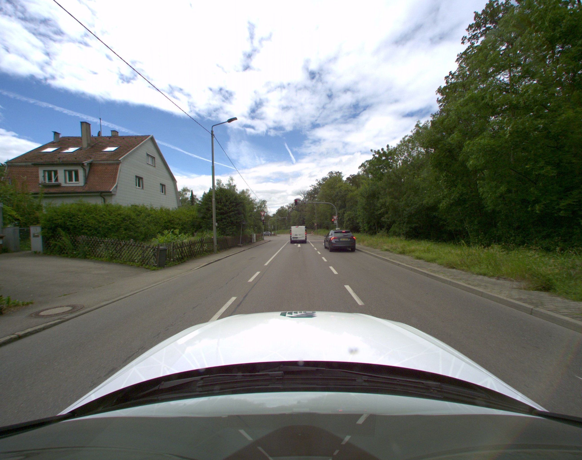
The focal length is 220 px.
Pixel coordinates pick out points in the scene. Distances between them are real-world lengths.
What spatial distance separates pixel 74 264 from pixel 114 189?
40.6 feet

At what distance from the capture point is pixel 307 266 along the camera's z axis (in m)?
9.17

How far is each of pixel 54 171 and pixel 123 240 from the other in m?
14.3

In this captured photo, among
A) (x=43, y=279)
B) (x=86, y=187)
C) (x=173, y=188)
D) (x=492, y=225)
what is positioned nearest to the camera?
(x=43, y=279)

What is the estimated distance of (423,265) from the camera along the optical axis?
8148 mm

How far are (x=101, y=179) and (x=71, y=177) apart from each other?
3.08 metres

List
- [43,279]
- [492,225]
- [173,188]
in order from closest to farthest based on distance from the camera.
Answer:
[43,279]
[492,225]
[173,188]

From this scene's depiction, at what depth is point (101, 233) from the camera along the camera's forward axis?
36.8 feet

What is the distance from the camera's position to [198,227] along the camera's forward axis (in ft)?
68.3

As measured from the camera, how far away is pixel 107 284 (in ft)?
22.7

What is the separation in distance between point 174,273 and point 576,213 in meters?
15.9

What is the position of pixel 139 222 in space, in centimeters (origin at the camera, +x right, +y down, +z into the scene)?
(-988, -37, 1378)

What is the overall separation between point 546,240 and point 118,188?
29149 millimetres

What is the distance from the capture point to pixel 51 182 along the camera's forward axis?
1847 cm

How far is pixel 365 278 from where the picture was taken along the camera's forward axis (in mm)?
6753

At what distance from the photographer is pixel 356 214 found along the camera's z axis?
1474 inches

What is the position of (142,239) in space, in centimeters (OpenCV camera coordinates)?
(-953, 65, 1362)

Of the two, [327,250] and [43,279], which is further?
[327,250]

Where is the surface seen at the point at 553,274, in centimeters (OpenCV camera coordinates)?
(545, 96, 459)

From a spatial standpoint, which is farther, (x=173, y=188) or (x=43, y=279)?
(x=173, y=188)

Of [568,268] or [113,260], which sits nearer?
[568,268]

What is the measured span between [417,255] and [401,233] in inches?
508

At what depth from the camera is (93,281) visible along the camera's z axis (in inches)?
280
